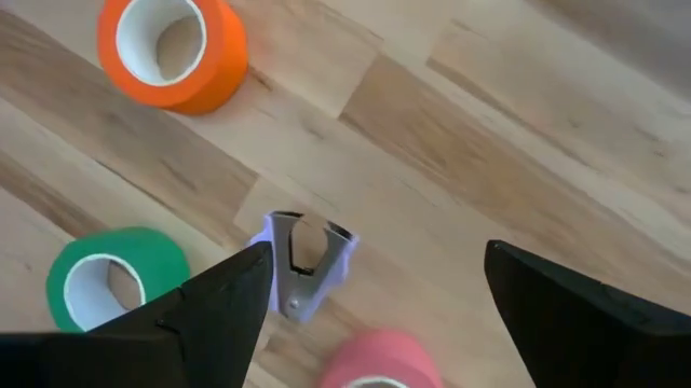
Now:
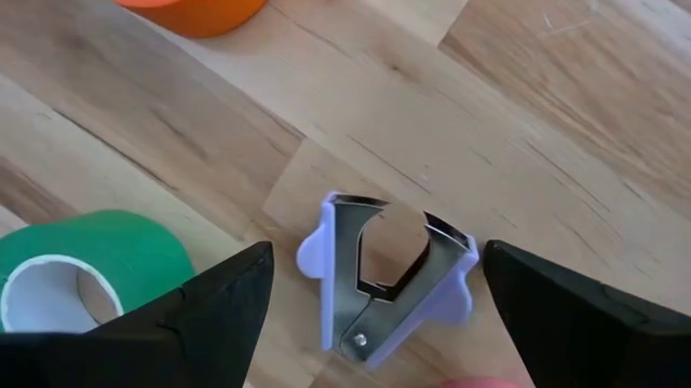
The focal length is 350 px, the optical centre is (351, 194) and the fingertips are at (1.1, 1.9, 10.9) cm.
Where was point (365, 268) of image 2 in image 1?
[295, 256]
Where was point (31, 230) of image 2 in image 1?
[80, 241]
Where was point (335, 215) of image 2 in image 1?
[272, 223]
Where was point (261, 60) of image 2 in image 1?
[231, 128]
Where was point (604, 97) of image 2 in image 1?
[438, 147]
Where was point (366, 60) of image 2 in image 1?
[294, 127]
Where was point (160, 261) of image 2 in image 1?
[167, 257]
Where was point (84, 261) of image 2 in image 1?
[120, 257]
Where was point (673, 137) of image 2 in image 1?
[478, 170]
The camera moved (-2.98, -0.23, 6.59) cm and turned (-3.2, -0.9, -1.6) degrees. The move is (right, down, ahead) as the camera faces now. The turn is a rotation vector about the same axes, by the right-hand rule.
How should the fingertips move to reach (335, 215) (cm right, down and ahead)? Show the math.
Match in image 1: (272, 223)
Lens distortion: small
With the camera's turn undone = (272, 223) rotated by (3.2, 0.9, 1.6) degrees = (277, 201)
Shift in x = 277 - 335 = -58 px
Pixels from centre = 277 - 351 = -74 px
Depth = (focal length * move right - pixels from centre * move ahead) / shift = (350 * (-2.98) - (-74) * 6.59) / (-58) = (-1043 - (-487.66)) / (-58) = -555.34 / (-58) = 9.6 cm
Right of the camera = (x - centre x) * depth / focal length = (335 - 351) * 9.6 / 350 = -0.4 cm
Down from the camera = (y - centre y) * depth / focal length = (215 - 194) * 9.6 / 350 = 0.6 cm
From the fingertips = (right, down, depth) - fingertips = (-0.4, 0.6, 9.6) - (1.1, 1.9, 10.9) = (-1.5, -1.3, -1.3) cm
Between the fingers? maybe
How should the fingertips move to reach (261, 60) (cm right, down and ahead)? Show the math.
Match in image 1: (231, 128)
Lens distortion: small
With the camera's turn undone = (231, 128) rotated by (3.2, 0.9, 1.6) degrees = (238, 105)
Shift in y = 105 - 60 = 45 px
Pixels from centre = 105 - 194 = -89 px
Depth = (focal length * move down - pixels from centre * move ahead) / shift = (350 * (-0.23) - (-89) * 6.59) / 45 = (-80.5 - (-586.51)) / 45 = 506.01 / 45 = 11.2 cm
Right of the camera = (x - centre x) * depth / focal length = (261 - 351) * 11.2 / 350 = -2.9 cm
Down from the camera = (y - centre y) * depth / focal length = (60 - 194) * 11.2 / 350 = -4.3 cm
From the fingertips = (right, down, depth) - fingertips = (-2.9, -4.3, 11.2) - (1.1, 1.9, 10.9) = (-4.0, -6.2, 0.3) cm
Between the fingers? no
